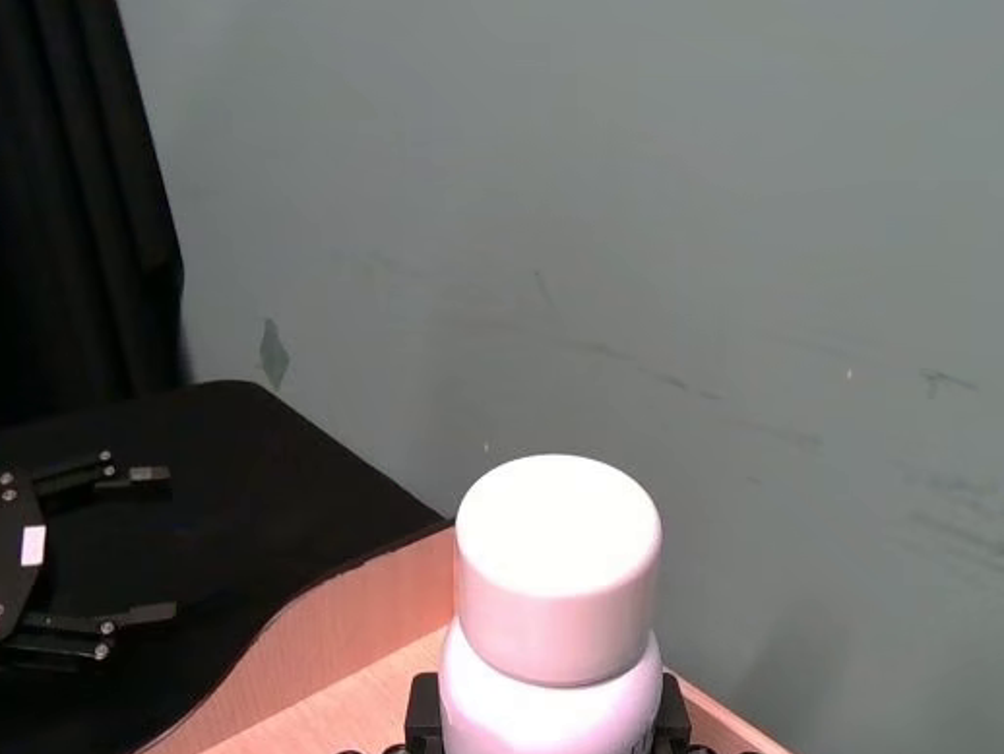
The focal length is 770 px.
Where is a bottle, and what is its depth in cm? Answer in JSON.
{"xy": [549, 663], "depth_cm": 11.8}
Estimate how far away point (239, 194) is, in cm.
72.2
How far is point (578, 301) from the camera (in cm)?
42.7
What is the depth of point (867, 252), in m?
0.30
